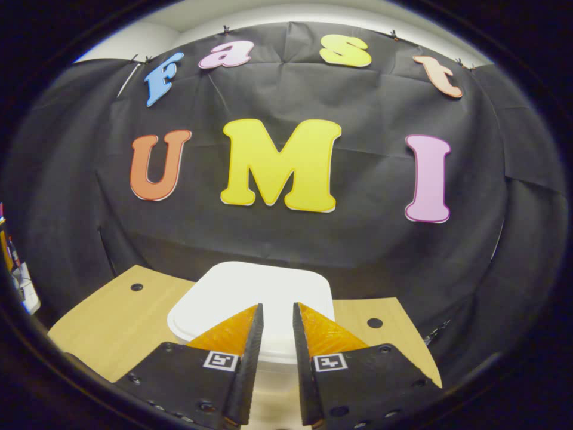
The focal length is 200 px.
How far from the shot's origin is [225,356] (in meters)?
0.06

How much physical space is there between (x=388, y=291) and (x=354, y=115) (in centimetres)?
67.9

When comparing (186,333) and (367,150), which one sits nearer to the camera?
(186,333)

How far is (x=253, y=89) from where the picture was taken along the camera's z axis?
1.604 ft

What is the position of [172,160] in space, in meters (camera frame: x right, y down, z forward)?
(-0.389, -0.215, 0.545)

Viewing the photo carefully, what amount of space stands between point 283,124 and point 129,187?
65.6 centimetres

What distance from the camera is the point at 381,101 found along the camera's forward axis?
44.1cm

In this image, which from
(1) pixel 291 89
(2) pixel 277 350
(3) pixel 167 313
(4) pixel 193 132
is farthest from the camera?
(4) pixel 193 132

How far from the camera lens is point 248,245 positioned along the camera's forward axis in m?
0.57

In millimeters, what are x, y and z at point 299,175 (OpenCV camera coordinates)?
(36, -125, 519)

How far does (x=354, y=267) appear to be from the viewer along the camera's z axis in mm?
544

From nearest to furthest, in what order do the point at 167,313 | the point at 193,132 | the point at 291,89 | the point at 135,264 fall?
1. the point at 167,313
2. the point at 291,89
3. the point at 193,132
4. the point at 135,264

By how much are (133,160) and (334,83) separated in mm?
808

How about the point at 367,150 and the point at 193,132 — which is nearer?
the point at 367,150

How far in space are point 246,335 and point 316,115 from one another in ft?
1.91

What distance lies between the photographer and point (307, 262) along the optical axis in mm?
556

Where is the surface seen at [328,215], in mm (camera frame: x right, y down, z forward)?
(118, 0, 528)

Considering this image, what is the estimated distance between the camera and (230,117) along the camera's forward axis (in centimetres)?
51.2

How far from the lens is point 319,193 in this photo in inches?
20.53

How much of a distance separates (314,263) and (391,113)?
0.58 metres

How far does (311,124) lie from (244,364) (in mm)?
576

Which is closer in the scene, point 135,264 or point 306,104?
point 306,104

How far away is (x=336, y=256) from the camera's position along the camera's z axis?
0.54 m
